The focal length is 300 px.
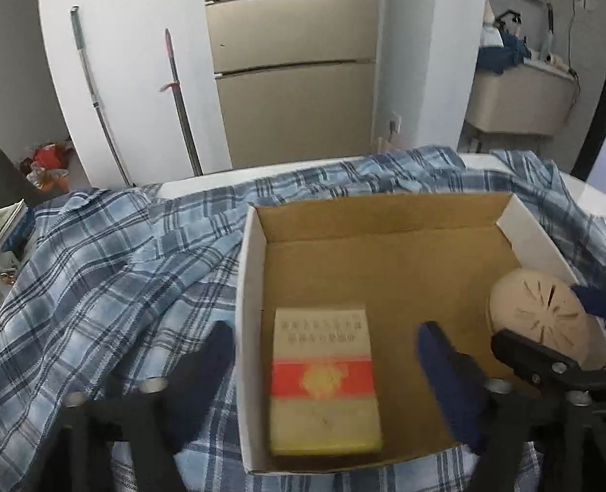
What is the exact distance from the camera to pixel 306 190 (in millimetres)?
286

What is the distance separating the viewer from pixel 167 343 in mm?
188

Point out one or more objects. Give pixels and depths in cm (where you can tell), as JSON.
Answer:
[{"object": "blue plaid shirt", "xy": [97, 267], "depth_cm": 22.2}, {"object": "red band", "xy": [324, 385]}]

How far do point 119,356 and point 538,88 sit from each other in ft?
5.62

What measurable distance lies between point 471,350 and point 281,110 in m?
0.94

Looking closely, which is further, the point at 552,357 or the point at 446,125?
the point at 446,125

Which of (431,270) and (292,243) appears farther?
(292,243)

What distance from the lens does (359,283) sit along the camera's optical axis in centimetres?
22.2

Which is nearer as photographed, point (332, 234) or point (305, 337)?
point (305, 337)

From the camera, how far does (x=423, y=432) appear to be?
14.1 cm

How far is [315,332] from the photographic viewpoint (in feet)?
0.56

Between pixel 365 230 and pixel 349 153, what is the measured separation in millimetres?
912

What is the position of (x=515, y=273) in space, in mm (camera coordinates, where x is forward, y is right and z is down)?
(157, 136, 18)

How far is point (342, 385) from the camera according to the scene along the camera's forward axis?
0.15 meters

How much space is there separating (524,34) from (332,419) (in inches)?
85.24

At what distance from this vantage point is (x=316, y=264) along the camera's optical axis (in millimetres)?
235

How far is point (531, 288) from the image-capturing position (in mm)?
147

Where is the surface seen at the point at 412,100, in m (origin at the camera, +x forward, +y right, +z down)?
(1.136, 0.467, -0.637)
